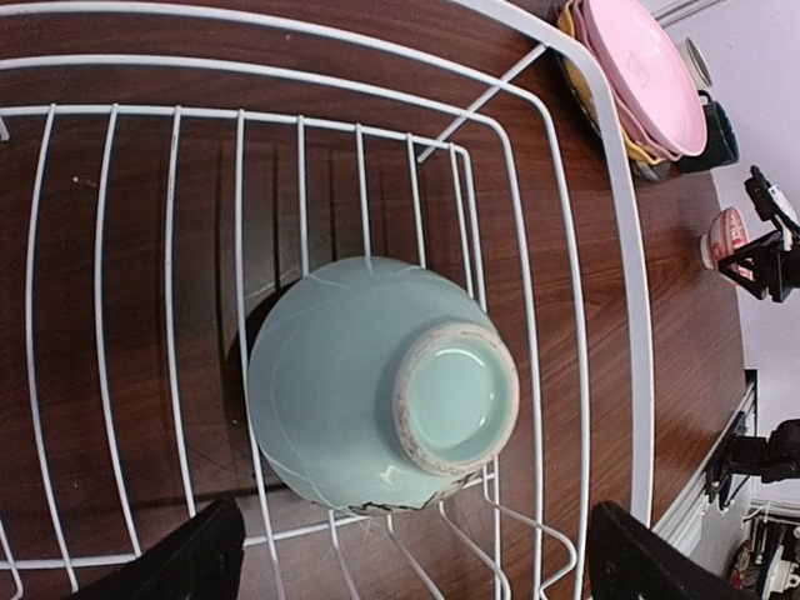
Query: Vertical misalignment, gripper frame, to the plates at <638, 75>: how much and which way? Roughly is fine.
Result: 166 mm up
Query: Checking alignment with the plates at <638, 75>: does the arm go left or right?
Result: right
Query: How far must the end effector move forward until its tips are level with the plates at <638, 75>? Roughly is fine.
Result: approx. 340 mm
